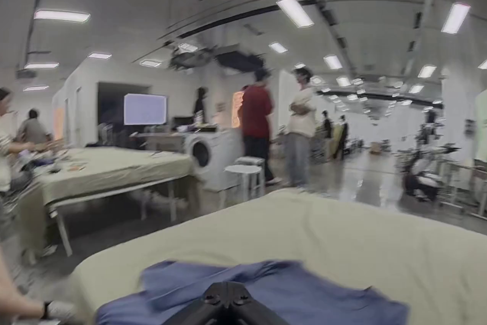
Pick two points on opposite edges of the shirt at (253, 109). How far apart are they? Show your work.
Real size ≈ 42.2 cm
Endpoints: (239, 108), (271, 112)
Apparent size = √((271 − 239)² + (112 − 108)²) = 32 px
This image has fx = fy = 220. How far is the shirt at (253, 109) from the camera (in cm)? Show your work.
Distance from the camera = focal length × real size ÷ apparent size = 220 × 42.2 ÷ 32 = 290.1 cm
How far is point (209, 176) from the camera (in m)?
2.758
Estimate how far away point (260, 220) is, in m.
0.780
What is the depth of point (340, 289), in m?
0.395
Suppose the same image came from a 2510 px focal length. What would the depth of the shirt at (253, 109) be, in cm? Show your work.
Distance from the camera = focal length × real size ÷ apparent size = 2510 × 42.2 ÷ 32 = 3310.1 cm
